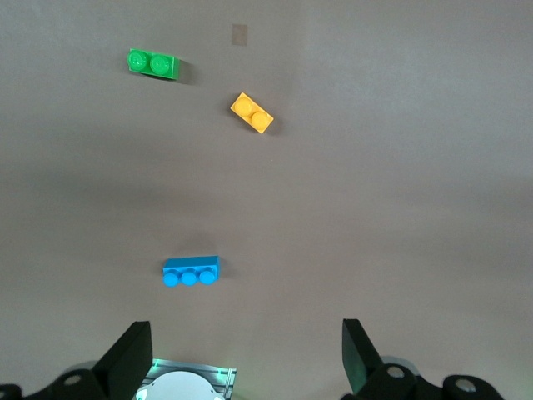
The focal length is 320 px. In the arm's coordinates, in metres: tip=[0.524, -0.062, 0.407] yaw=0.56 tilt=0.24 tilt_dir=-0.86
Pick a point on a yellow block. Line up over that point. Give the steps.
Yellow block: at (245, 107)
Going straight down, the gripper lands at: (253, 162)
Gap right in the image ≈ -0.010 m
Gap up in the image ≈ 0.092 m
Image right, in the arm's axes = (cos(yaw), sin(yaw)) = (cos(0.56), sin(0.56)) = (0.847, 0.531)
Image up, in the arm's axes = (-sin(yaw), cos(yaw)) = (-0.531, 0.847)
Move = gap right × image right + gap up × image up = -0.010 × (0.847, 0.531) + 0.092 × (-0.531, 0.847) = (-0.057, 0.073) m
Goal = tip + move = (0.524, -0.062) + (-0.057, 0.073) = (0.467, 0.011) m
Length of the move = √((-0.057)² + 0.073²) = 0.093 m
Lined up before the move (within 0.02 m)? 0.093 ≥ 0.02, so no
